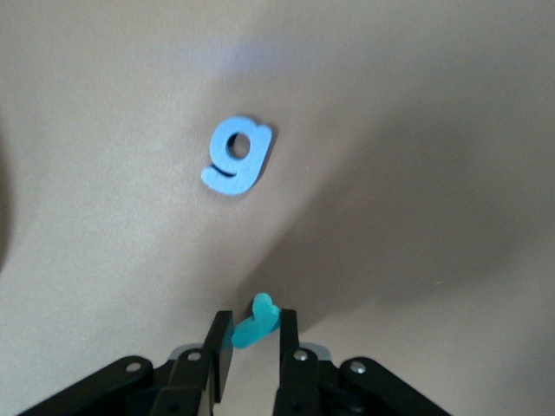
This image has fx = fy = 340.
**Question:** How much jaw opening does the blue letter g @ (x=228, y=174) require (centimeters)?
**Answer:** 2.4 centimeters.

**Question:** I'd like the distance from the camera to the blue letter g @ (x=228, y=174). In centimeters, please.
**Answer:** 14.7 centimeters.

